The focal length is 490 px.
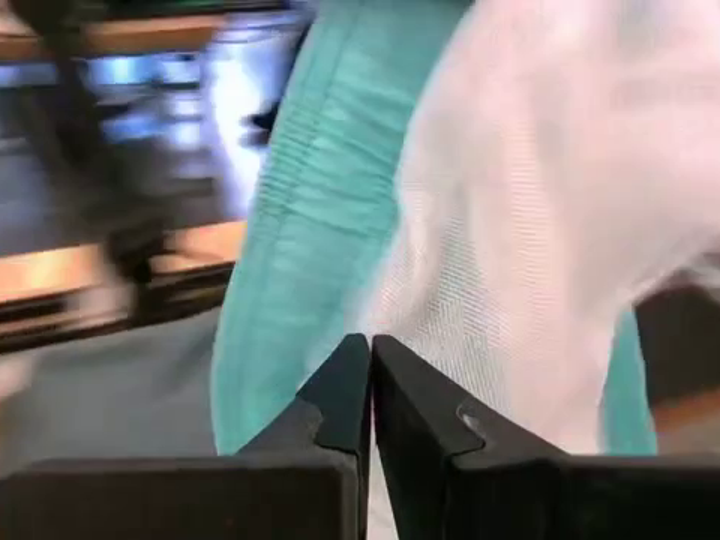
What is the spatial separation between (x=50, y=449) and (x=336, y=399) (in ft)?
1.377

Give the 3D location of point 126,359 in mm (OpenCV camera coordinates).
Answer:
(-220, 84, 440)

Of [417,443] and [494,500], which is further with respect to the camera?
[417,443]

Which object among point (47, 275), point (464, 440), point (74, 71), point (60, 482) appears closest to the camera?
point (60, 482)

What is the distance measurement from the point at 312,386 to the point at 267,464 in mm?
44

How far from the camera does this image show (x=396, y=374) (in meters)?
0.084

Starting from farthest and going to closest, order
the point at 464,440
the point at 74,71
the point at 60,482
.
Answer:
the point at 74,71
the point at 464,440
the point at 60,482

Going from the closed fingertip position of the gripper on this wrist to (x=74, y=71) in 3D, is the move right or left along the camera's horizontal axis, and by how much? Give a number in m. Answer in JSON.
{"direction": "left", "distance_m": 0.259}

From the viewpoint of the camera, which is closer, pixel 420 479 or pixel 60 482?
pixel 60 482

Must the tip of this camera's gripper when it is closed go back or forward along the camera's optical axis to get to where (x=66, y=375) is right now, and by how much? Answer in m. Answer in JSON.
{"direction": "forward", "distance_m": 0.321}

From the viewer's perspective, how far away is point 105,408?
1.331 feet

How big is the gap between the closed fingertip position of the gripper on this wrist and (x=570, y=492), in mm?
75

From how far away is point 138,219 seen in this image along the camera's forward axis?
50.6 cm

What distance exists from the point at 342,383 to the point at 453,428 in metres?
0.021

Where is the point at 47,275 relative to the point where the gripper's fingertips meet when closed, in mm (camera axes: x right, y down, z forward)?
(-394, -14, 467)

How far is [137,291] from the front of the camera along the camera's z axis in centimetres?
55.7

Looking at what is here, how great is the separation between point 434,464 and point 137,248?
1.737ft

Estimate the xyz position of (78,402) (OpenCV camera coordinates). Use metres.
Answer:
(-0.250, 0.118, 0.410)

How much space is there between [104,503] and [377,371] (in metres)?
0.062

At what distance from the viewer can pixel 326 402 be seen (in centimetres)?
7.3

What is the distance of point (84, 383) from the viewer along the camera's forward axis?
0.423 metres

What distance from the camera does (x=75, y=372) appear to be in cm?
43.1

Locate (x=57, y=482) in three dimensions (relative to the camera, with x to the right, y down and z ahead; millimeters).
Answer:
(-22, 16, 34)

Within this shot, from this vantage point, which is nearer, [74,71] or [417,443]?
[417,443]

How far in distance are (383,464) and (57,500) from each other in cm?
6.7

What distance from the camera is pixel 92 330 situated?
0.525 m

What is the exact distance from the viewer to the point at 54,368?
0.437m
